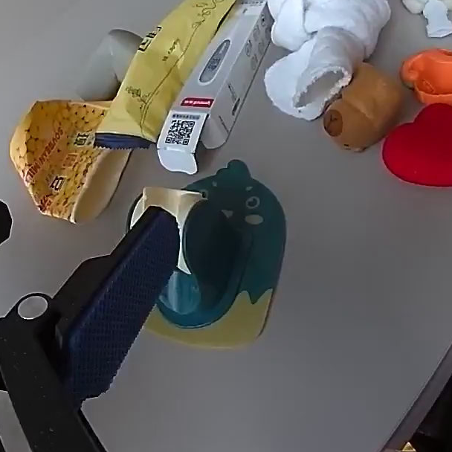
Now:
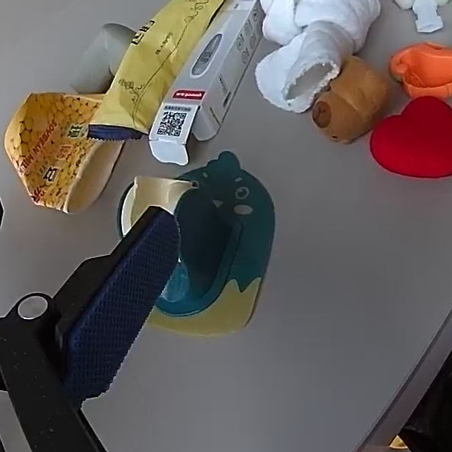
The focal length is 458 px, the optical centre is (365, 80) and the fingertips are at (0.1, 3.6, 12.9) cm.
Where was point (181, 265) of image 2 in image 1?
[189, 275]
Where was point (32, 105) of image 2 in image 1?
[37, 112]
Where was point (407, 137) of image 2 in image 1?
[420, 145]
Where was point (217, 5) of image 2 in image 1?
[225, 10]
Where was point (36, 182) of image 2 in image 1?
[43, 191]
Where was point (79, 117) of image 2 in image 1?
[86, 125]
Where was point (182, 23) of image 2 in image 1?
[189, 29]
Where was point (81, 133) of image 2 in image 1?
[88, 141]
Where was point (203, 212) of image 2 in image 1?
[212, 223]
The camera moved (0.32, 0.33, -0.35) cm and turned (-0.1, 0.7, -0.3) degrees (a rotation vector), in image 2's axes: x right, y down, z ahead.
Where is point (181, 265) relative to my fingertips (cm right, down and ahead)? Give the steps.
In image 1: (189, 275)
Lens distortion: too large to triangulate
Estimated depth: about 17.3 cm
Right of the camera: about -7.9 cm
Down from the camera: about 8.0 cm
Offset = (right, down, depth) - fingertips = (-7.9, 8.0, 17.3) - (0.1, 3.6, 12.9) = (-8.0, 4.4, 4.4) cm
Between the fingers? no
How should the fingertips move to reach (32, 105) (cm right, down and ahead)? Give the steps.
In image 1: (37, 112)
Lens distortion: too large to triangulate
Estimated depth: about 23.4 cm
Right of the camera: about -21.2 cm
Down from the camera: about 1.6 cm
Offset = (right, down, depth) - fingertips = (-21.2, 1.6, 23.4) - (0.1, 3.6, 12.9) = (-21.3, -2.0, 10.5) cm
Between the fingers? no
